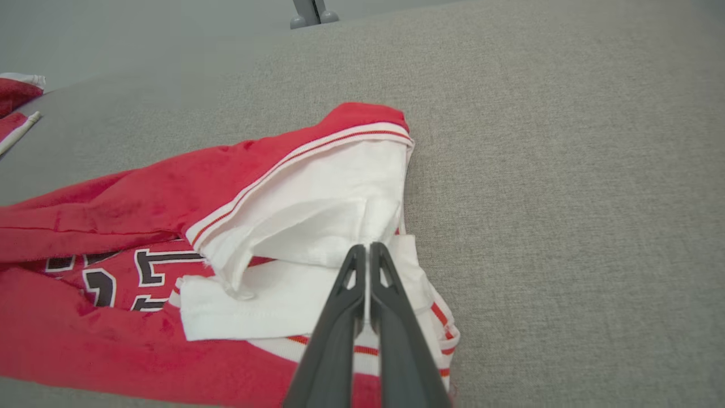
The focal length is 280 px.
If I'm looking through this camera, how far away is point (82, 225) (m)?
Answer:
0.182m.
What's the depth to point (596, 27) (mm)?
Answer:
247mm.
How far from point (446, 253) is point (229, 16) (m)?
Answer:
0.757m.
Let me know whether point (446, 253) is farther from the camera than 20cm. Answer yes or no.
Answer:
No.
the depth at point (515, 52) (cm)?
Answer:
24.1cm.
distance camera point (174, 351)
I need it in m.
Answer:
0.150m.
